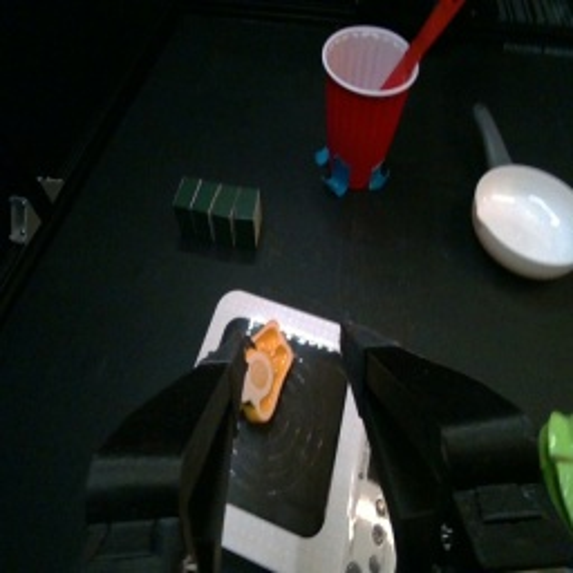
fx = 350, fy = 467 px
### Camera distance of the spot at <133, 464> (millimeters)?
70 mm, roughly.

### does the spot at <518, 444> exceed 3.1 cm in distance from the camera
yes

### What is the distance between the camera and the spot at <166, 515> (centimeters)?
6.9 cm from the camera.

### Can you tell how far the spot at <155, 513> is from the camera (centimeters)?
About 6.9 cm.

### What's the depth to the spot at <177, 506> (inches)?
Depth: 2.7 in.

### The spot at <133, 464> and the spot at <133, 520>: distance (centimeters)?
The distance is about 0.8 cm.

